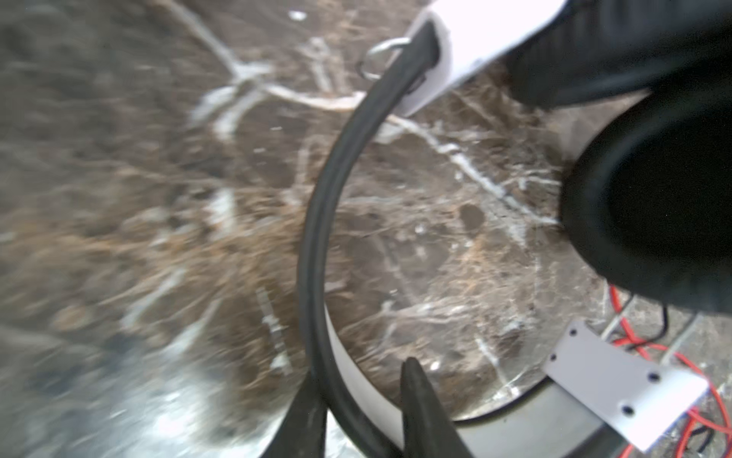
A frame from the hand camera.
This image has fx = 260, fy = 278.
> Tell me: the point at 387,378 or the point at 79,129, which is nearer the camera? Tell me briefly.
It's the point at 79,129.
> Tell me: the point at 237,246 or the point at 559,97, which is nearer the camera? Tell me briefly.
It's the point at 237,246.
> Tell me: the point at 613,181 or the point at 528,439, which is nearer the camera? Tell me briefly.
It's the point at 528,439.
